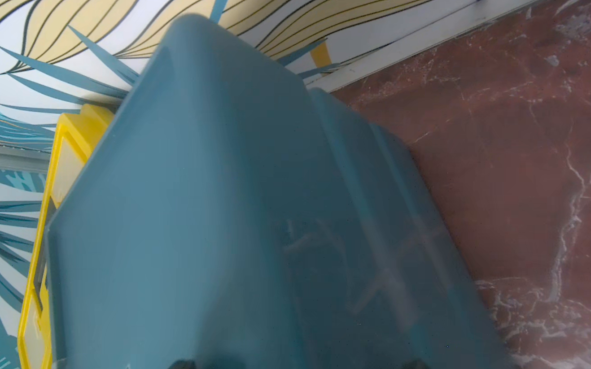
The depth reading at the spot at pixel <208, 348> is 9.6 cm.
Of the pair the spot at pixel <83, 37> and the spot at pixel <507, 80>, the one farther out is the spot at pixel <83, 37>.
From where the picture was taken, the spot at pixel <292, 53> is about 33.1 cm away.
